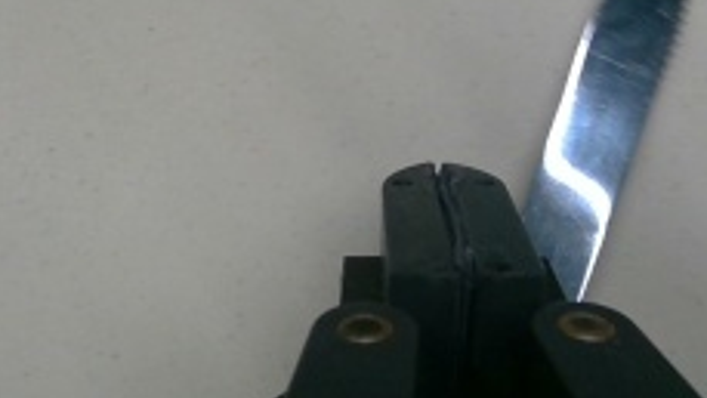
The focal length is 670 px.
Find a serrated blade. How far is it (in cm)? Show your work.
Pixel: (625, 44)
Endpoints: (574, 58), (656, 85)
Size in the image = sqrt((656 - 574)**2 + (85 - 58)**2) = 86 px
Physical size ~ 1.5 cm
Distance = focal length * physical size / size in the image = 670 * 1.5 / 86 = 11.7 cm
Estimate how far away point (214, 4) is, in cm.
13.2
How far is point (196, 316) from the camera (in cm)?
11.2
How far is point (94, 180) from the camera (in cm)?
12.1
